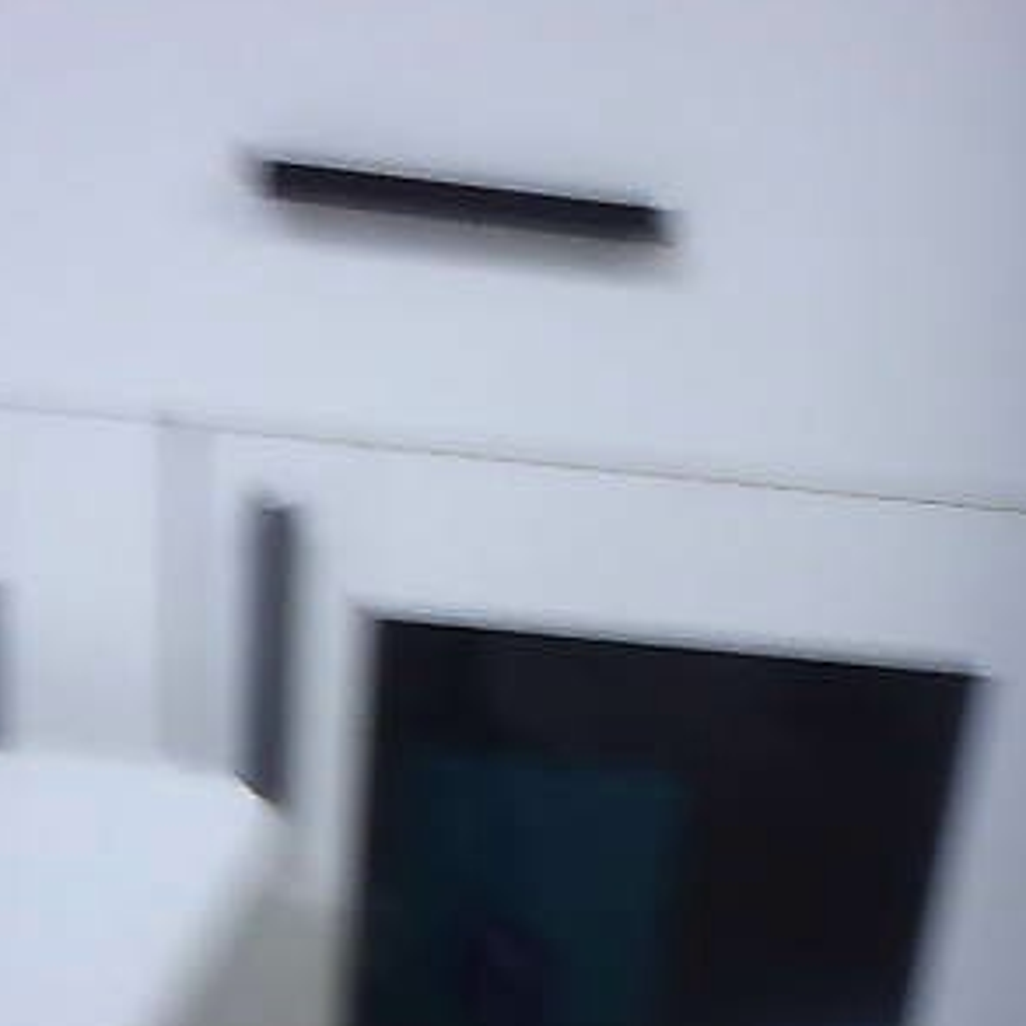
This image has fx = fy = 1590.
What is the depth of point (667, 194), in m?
0.584
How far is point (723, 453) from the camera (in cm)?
62.1
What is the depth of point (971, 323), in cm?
60.5
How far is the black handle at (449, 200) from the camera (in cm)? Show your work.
Actual size: about 14.7 cm
Edge pixels: (255, 176), (665, 227)
Apparent size = sqrt((665 - 255)^2 + (227 - 176)^2) = 413 px
Depth = focal length * actual size / apparent size = 1590 * 14.7 / 413 = 56.6 cm
